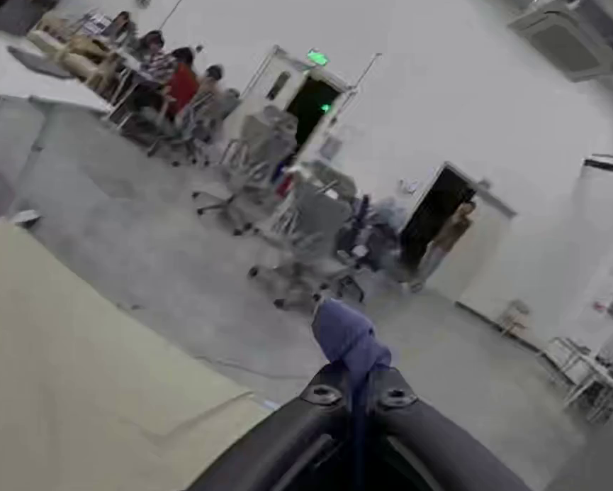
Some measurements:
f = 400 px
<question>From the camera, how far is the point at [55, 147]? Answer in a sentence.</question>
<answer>The depth is 9.5 ft.</answer>
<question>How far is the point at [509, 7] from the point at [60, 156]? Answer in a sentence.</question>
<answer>I'd say 22.7 ft.</answer>
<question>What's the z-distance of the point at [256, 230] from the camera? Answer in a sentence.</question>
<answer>I'd say 13.8 ft.</answer>
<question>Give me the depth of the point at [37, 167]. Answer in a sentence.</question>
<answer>It's 8.1 ft away.</answer>
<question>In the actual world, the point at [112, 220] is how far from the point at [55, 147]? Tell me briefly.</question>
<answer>Approximately 3.3 ft.</answer>
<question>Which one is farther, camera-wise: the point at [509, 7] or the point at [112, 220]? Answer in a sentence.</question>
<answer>The point at [509, 7] is the more distant one.</answer>
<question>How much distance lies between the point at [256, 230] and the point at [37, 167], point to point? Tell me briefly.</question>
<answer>Somewhere around 7.4 ft.</answer>
